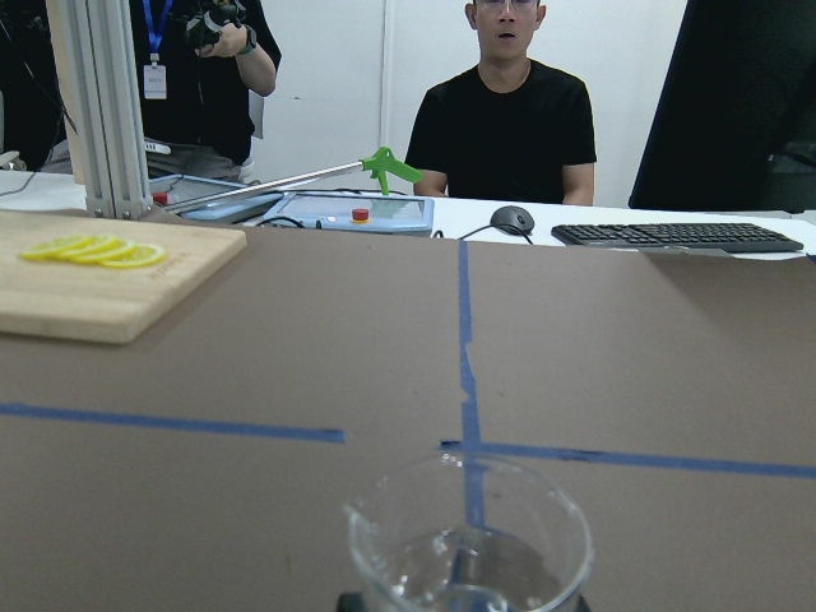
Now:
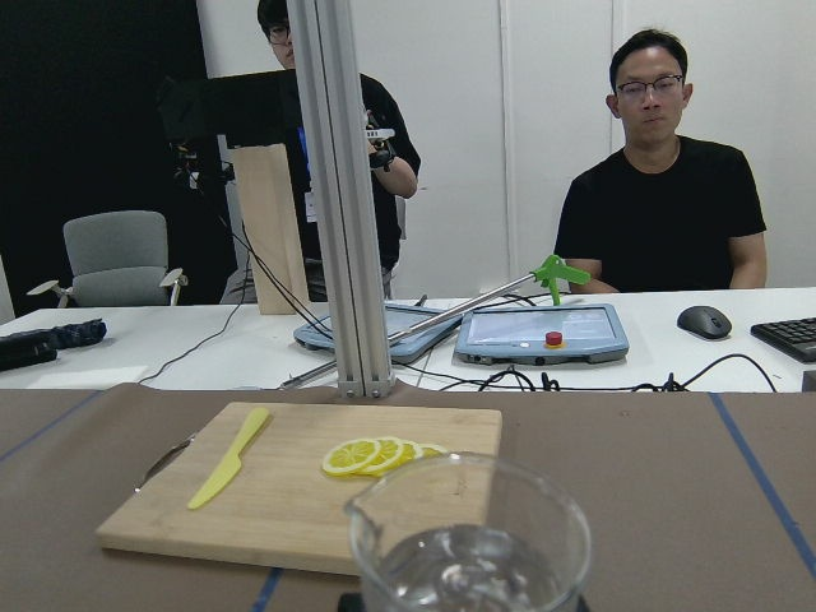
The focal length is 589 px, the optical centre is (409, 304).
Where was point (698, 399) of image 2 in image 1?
[446, 243]
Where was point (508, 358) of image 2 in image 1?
hidden
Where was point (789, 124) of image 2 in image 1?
[649, 79]
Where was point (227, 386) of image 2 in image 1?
hidden
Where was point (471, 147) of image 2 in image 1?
[348, 59]
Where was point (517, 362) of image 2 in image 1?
hidden
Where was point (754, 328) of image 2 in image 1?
[554, 228]
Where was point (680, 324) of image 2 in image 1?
[492, 222]
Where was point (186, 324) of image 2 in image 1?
out of view
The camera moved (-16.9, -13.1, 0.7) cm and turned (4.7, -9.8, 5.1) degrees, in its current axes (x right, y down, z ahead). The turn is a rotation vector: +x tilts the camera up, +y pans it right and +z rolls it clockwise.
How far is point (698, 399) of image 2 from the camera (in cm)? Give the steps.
In image 1: (446, 243)
Lens distortion: small
Corrected for the turn = (446, 243) rotated by (-4.7, 9.8, -5.1) degrees = (545, 283)
Shift in x = 545 - 698 = -153 px
Pixels from centre = 545 - 409 = 136 px
Depth = (focal length * move right - pixels from centre * move ahead) / shift = (589 * (-16.9) - 136 * 0.7) / (-153) = (-9954.1 - 95.2) / (-153) = -10049.3 / (-153) = 65.7 cm
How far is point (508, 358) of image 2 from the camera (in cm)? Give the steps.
In image 1: hidden, so can't triangulate
Estimated depth ~ 102.8 cm
